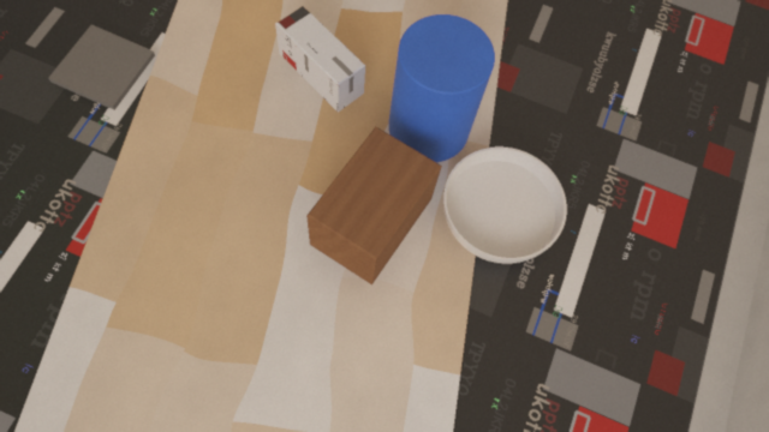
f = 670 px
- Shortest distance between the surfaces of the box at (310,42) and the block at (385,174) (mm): 45 mm
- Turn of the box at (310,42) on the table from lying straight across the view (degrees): 48°
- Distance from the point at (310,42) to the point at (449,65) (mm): 109 mm
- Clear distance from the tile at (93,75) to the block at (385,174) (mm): 166 mm
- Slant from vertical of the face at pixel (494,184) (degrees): 90°
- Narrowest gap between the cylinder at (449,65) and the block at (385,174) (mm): 18 mm
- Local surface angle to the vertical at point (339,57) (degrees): 90°
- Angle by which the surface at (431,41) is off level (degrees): 0°
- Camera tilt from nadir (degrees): 23°
